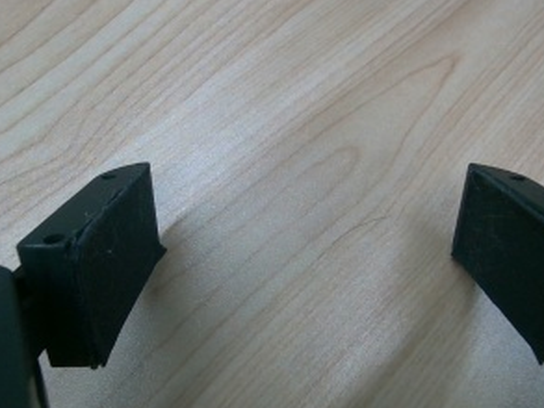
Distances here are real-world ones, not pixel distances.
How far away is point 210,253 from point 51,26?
0.318 ft

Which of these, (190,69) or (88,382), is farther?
(190,69)

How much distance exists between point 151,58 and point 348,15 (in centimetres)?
6.7

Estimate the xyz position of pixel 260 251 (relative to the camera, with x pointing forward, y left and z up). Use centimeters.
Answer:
(10.4, 0.3, -1.2)

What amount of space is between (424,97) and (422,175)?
0.03 m

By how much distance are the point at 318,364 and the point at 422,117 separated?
0.08 meters

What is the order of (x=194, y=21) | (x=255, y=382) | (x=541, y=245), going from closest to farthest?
(x=541, y=245) → (x=255, y=382) → (x=194, y=21)

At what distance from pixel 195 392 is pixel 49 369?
1.34 inches

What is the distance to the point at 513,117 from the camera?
0.12m

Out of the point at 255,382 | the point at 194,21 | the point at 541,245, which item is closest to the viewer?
the point at 541,245

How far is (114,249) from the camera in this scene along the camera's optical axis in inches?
2.92

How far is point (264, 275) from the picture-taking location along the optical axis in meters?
0.10

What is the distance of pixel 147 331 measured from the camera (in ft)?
0.32

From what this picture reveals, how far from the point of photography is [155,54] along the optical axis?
13.0 centimetres

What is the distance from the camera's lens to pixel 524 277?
7.3cm

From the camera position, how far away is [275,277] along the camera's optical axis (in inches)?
3.98

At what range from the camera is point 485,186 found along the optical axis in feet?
0.27

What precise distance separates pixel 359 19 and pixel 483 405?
0.12m

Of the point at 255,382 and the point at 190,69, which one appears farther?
the point at 190,69

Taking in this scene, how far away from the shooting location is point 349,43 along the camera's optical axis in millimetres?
132

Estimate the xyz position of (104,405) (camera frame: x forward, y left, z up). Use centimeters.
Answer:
(9.0, 3.7, -4.5)

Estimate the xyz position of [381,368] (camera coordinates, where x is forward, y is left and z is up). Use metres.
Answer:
(0.092, -0.025, -0.038)

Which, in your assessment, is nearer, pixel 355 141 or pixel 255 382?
pixel 255 382
